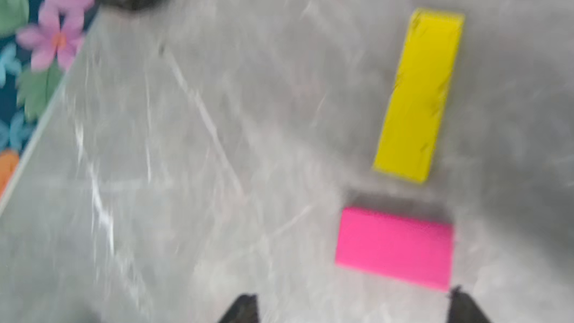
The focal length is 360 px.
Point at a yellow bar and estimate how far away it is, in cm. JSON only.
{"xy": [418, 98], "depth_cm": 19.7}
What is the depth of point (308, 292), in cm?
20.5
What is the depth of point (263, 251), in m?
0.218
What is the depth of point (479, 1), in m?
0.213
